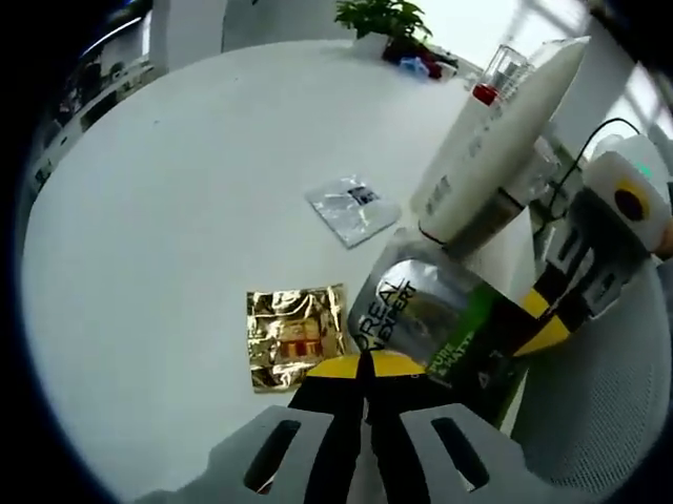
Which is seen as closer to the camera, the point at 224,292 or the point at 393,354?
the point at 393,354

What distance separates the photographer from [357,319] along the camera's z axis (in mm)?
135

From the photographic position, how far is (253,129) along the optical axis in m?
0.212

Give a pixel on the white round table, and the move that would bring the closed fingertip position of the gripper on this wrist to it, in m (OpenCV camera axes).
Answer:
(190, 190), offset (-0.150, -0.113, 0.030)

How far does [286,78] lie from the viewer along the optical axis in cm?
32.1

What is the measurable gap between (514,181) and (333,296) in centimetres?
13.4

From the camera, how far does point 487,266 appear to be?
0.189 meters

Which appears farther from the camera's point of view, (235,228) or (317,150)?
(317,150)

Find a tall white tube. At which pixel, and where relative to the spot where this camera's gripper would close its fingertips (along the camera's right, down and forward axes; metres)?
[495,138], offset (0.066, -0.106, -0.048)

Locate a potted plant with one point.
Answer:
(384, 18)

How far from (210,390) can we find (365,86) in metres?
0.520

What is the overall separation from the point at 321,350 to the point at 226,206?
0.437 ft

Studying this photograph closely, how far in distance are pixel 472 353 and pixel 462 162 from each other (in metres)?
0.122

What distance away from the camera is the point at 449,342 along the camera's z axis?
130mm

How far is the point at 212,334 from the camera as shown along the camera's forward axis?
4.39 inches

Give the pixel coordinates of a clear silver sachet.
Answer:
(351,207)

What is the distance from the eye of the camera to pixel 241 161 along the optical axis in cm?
18.3

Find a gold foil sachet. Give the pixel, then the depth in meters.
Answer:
(294, 333), 0.125 meters

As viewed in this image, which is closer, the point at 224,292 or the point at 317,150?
the point at 224,292

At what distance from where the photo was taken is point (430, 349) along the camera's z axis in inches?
5.14

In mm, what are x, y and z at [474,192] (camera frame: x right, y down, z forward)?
(62, -35, 104)

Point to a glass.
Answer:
[504,68]

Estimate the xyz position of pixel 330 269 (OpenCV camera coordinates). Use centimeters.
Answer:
(-1.8, 0.7, 15.0)
